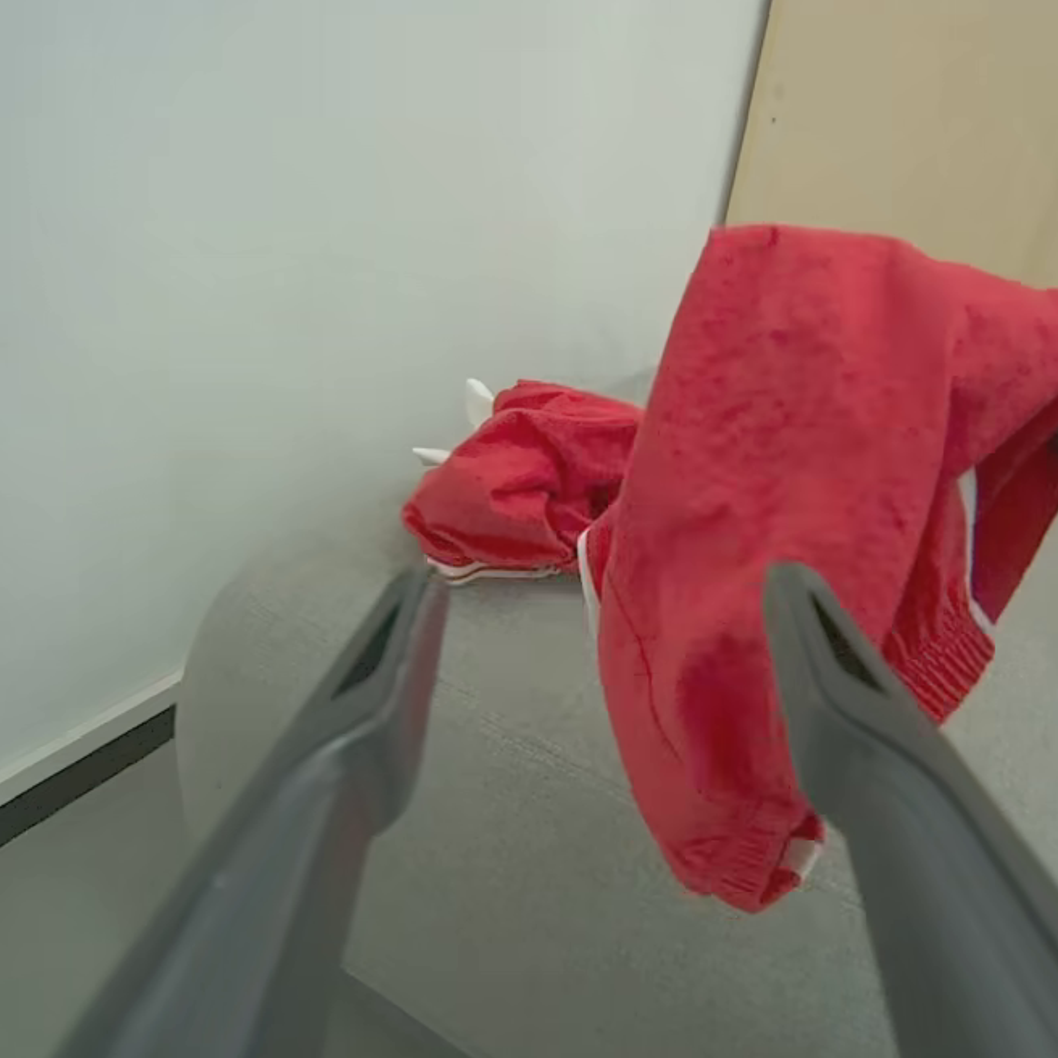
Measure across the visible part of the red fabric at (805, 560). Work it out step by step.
Actual size ≈ 10.7 cm
Opposite edges: (622, 488), (985, 632)
Size in the image = √((985 - 622)² + (632 - 488)²) = 391 px
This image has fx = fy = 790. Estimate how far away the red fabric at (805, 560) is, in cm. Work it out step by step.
Depth = focal length · actual size / size in the image = 790 · 10.7 / 391 = 21.6 cm
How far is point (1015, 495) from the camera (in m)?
0.22
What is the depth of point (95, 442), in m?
0.63
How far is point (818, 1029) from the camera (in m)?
0.35
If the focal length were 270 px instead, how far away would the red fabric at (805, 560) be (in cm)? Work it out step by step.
Depth = focal length · actual size / size in the image = 270 · 10.7 / 391 = 7.4 cm
